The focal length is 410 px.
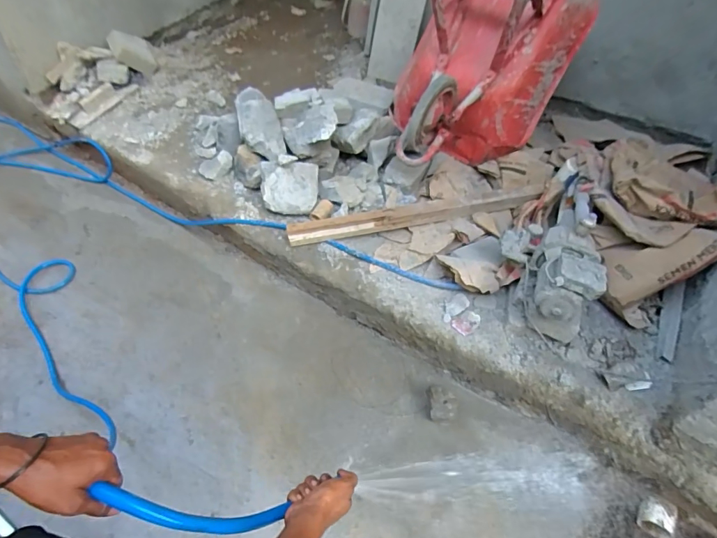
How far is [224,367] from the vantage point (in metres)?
1.435

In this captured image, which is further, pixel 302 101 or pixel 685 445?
pixel 302 101

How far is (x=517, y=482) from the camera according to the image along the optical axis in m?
1.041

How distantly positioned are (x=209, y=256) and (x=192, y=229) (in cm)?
17.6

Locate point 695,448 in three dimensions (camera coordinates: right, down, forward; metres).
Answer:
(0.899, 0.485, 1.225)

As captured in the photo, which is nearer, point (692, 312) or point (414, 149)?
point (692, 312)

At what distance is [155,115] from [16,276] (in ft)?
3.128

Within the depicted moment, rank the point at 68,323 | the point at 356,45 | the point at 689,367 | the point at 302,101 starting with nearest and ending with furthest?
the point at 689,367 < the point at 68,323 < the point at 302,101 < the point at 356,45

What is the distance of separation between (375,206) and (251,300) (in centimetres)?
65.1

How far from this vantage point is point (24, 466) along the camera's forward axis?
0.350 meters

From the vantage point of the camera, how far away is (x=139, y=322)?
148.8 centimetres

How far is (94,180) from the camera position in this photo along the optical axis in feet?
6.078

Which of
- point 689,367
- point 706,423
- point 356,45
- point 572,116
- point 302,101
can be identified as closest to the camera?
point 706,423

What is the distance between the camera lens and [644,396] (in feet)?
4.273

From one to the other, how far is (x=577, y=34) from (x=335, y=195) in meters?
1.044

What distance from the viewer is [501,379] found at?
141.8 cm

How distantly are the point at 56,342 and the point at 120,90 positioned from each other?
1.194 meters

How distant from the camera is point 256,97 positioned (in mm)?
1671

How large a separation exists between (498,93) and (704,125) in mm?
1005

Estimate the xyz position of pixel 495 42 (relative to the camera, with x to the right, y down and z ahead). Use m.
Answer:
(0.487, -0.821, 1.554)

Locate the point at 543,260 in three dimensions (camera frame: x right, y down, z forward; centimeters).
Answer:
(58.0, -2.6, 138.5)

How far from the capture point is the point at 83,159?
6.159ft
